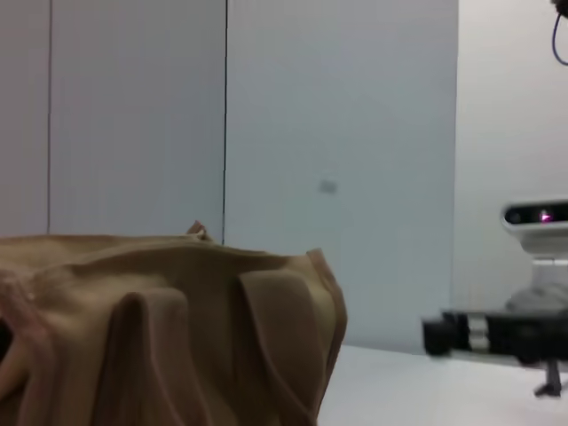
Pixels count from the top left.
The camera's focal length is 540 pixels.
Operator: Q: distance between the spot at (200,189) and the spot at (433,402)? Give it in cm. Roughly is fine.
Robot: 46 centimetres
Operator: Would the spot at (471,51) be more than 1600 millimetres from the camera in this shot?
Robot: Yes
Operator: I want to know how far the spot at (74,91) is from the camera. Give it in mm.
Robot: 632 millimetres
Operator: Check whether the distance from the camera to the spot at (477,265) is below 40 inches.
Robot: No
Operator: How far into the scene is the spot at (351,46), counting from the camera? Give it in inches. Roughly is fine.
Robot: 33 inches
